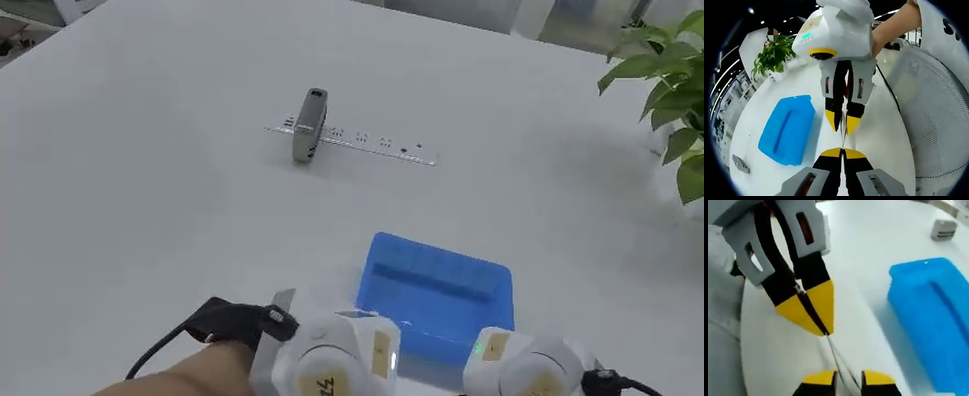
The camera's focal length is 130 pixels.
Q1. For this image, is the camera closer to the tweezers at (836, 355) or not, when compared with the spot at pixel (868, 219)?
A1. Yes

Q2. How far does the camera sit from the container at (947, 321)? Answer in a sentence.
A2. The container at (947, 321) is at a depth of 0.152 metres.

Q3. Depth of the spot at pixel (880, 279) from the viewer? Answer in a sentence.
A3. The estimated depth of the spot at pixel (880, 279) from the camera is 0.214 metres.

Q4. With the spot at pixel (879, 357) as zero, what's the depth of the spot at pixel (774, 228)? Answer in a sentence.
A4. Taking the spot at pixel (879, 357) as the reference, the spot at pixel (774, 228) is farther away by 0.274 metres.

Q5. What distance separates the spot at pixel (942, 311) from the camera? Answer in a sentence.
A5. In camera coordinates, the spot at pixel (942, 311) has a depth of 0.163 metres.

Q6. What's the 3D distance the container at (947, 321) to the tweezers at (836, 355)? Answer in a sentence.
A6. A straight line from the container at (947, 321) to the tweezers at (836, 355) would be 0.171 metres long.

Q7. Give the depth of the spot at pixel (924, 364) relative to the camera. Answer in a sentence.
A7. Seen from the camera, the spot at pixel (924, 364) lies at a depth of 0.123 metres.

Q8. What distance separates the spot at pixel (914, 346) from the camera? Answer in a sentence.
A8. The spot at pixel (914, 346) sits 0.141 metres from the camera.

